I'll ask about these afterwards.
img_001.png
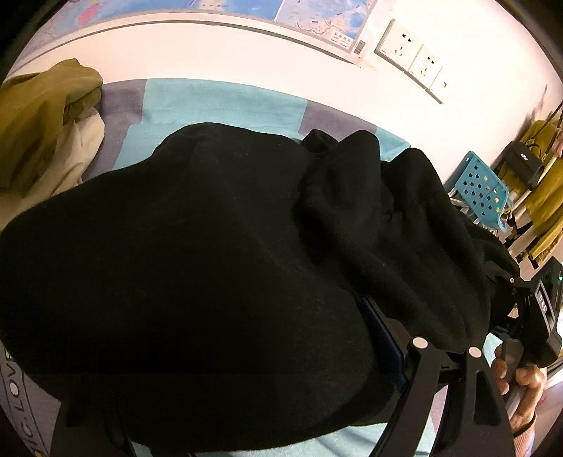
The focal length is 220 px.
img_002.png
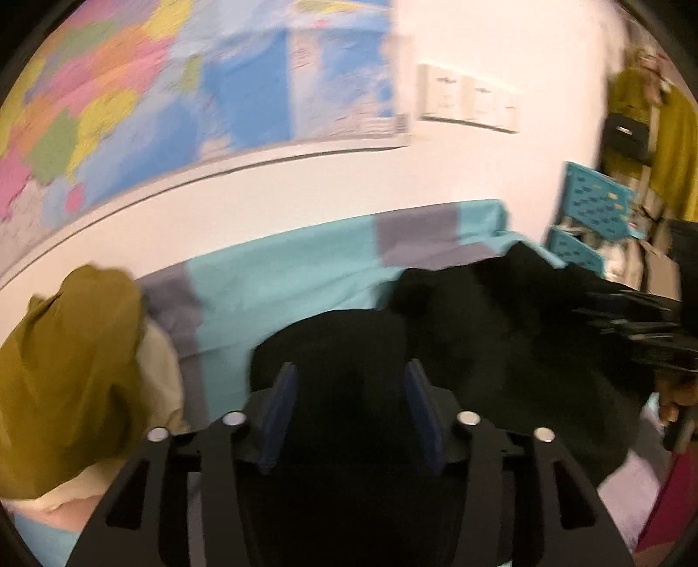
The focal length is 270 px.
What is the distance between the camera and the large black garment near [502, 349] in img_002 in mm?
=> Seen from the camera, the large black garment near [502, 349] in img_002 lies at a depth of 179 millimeters.
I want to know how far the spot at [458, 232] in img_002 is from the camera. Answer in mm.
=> The spot at [458, 232] in img_002 has a depth from the camera of 421 millimeters.
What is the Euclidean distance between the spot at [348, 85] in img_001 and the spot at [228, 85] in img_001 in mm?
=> Straight-line distance, the spot at [348, 85] in img_001 to the spot at [228, 85] in img_001: 198 millimeters.
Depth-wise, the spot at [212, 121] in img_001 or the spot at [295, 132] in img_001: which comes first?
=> Of the spot at [212, 121] in img_001 and the spot at [295, 132] in img_001, the one in front from the camera's view is the spot at [212, 121] in img_001.
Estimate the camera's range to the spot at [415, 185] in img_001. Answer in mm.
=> The scene depth at the spot at [415, 185] in img_001 is 179 millimeters.
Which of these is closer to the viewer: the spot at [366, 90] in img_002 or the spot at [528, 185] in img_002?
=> When the spot at [366, 90] in img_002 and the spot at [528, 185] in img_002 are compared by distance to the camera, the closer is the spot at [366, 90] in img_002.
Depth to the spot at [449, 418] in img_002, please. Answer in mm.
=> The depth of the spot at [449, 418] in img_002 is 75 millimeters.
